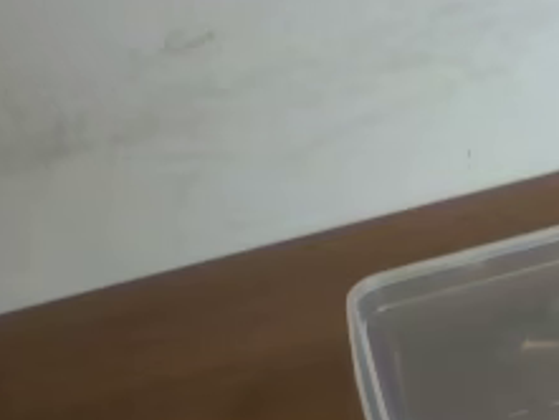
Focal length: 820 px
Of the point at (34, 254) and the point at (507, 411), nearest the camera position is the point at (507, 411).
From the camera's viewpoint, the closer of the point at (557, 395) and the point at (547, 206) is the point at (557, 395).
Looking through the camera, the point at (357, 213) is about 26.2 inches away.
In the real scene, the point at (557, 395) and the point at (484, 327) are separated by 2.4 inches, point to point.
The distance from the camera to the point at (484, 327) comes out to 15.8 inches.
